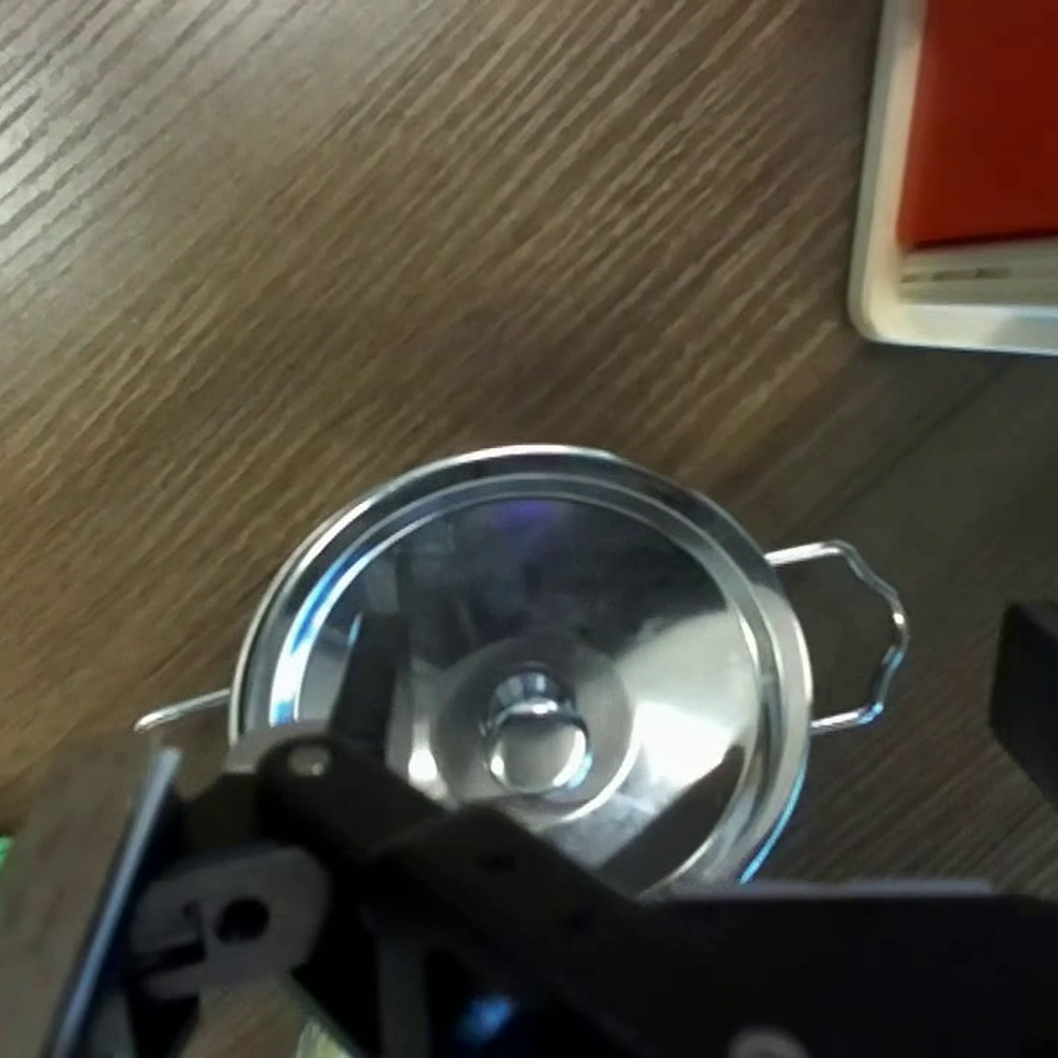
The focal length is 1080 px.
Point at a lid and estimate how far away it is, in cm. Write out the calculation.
Position in the image: (601, 670)
Edges: (303, 547), (806, 746)
Size in the image = √((806 - 303)² + (746 - 547)²) = 541 px
Actual size ≈ 9.4 cm
Distance = focal length · actual size / size in the image = 1080 · 9.4 / 541 = 18.8 cm
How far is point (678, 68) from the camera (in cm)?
20.0
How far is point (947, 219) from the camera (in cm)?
18.0
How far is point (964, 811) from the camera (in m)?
0.244
